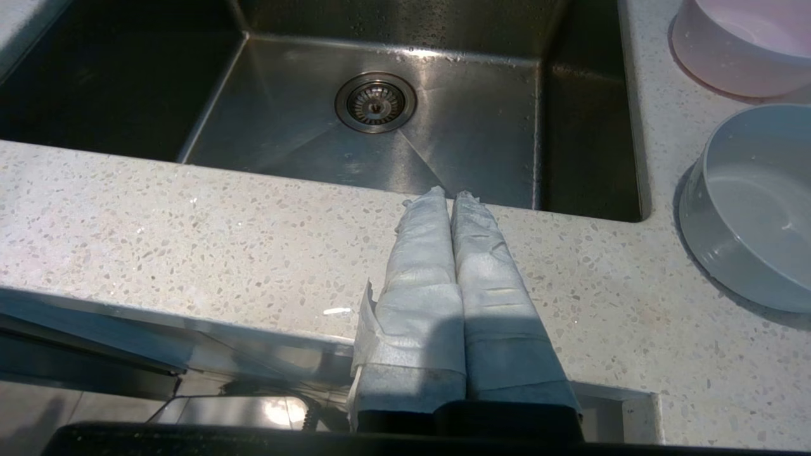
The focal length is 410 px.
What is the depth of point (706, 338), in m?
0.220
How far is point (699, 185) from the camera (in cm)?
22.0
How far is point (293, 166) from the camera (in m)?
0.557
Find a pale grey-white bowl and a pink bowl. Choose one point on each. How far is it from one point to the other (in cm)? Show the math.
Pale grey-white bowl: at (754, 202), depth ≈ 25.7 cm
Pink bowl: at (744, 44), depth ≈ 26.7 cm
Gap across the image ≈ 10.6 cm
Depth gap = 26.7 - 25.7 = 1.0 cm
Total distance = sqrt(gap across the image^2 + depth gap^2) = sqrt(10.6^2 + 1.0^2) = 10.6 cm
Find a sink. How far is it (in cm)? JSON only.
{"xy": [380, 145], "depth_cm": 57.0}
